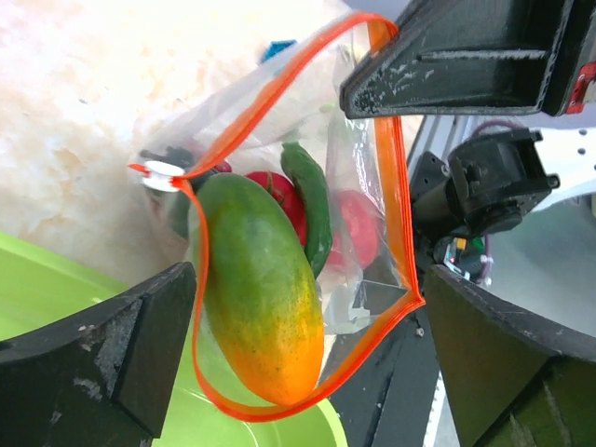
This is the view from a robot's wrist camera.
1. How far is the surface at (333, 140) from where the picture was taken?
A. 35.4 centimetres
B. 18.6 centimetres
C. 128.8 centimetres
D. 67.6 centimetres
B.
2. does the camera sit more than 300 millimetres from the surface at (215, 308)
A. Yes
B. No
B.
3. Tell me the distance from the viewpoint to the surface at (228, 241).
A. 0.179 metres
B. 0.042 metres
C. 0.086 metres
A.
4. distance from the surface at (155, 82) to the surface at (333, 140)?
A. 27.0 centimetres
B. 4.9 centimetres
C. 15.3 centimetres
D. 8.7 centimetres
A.
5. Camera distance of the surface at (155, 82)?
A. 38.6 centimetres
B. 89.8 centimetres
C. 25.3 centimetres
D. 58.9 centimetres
A.
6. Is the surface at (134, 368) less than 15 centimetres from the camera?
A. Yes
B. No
A.
